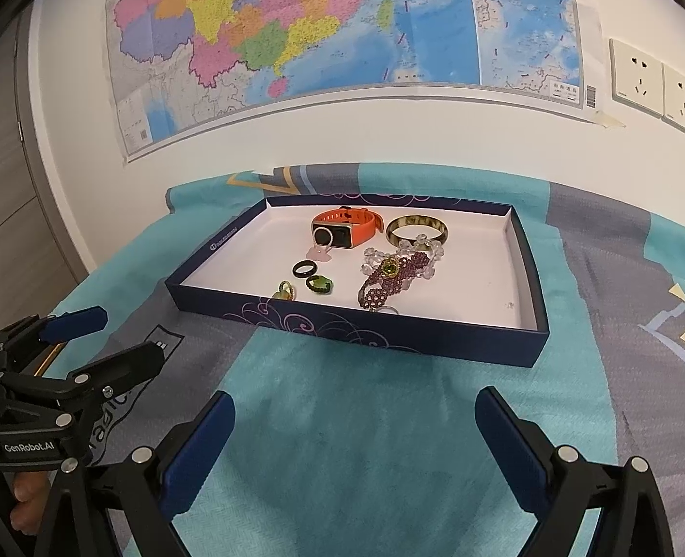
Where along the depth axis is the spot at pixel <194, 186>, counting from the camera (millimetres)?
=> 515 mm
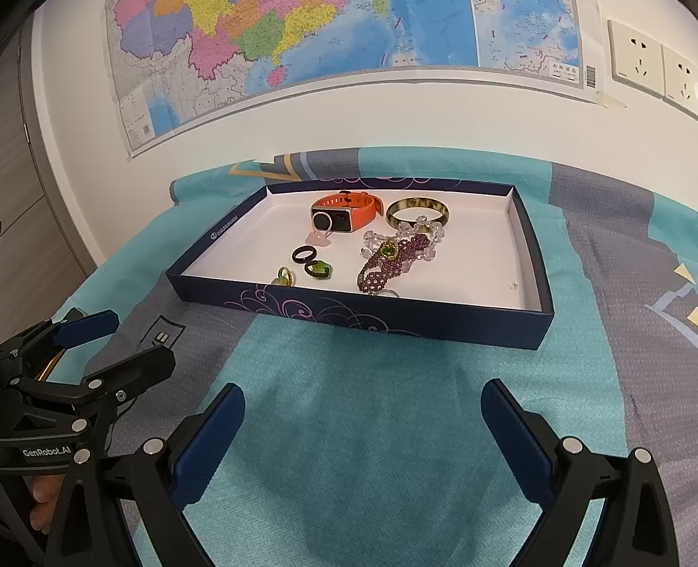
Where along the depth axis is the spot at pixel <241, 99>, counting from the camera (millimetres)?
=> 386 mm
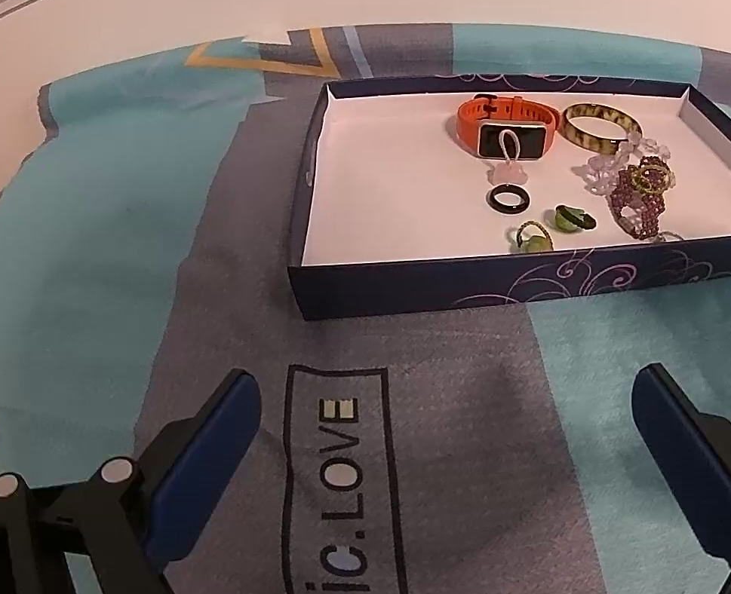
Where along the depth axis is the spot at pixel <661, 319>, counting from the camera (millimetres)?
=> 181 mm
